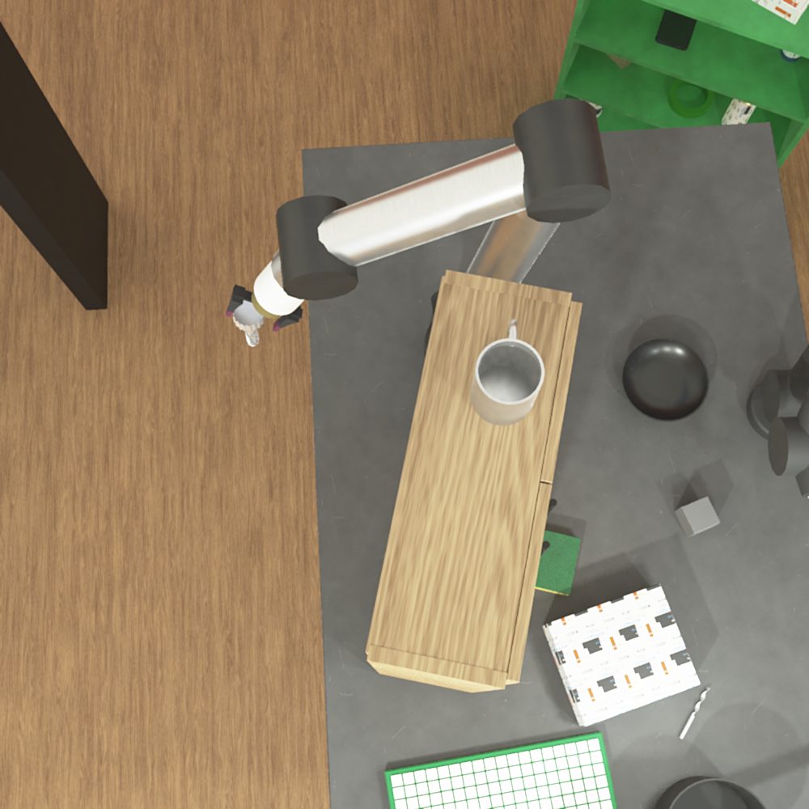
From the camera, how far is the bolt at (248, 321)? I'd estimate 1.65 metres.
Estimate the distance from the camera to the sponge at (557, 563). Its depth is about 1.82 metres.
How far back from the lens is the bowl at (665, 379)? I'd say 1.93 metres.
Please tell me whether the spot at (476, 493) or the box at (620, 655) is farther from the camera. Farther: the box at (620, 655)
Estimate the camera's range to the spot at (512, 19). Close to 3.13 metres.
